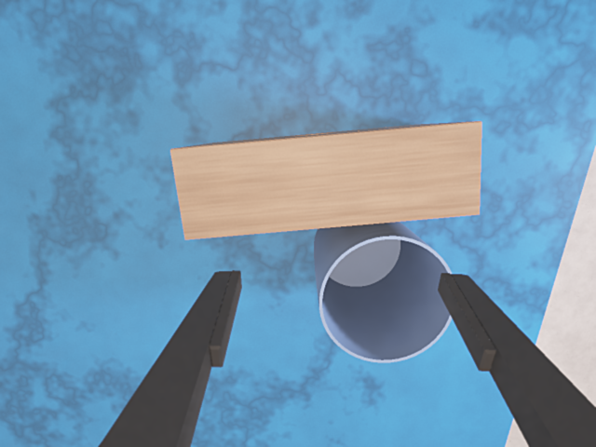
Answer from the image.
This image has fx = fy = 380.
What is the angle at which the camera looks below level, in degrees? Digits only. 76
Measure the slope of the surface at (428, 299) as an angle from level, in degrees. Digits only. 90
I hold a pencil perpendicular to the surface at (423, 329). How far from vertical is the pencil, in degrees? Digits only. 90
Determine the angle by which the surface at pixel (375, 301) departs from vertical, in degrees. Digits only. 1
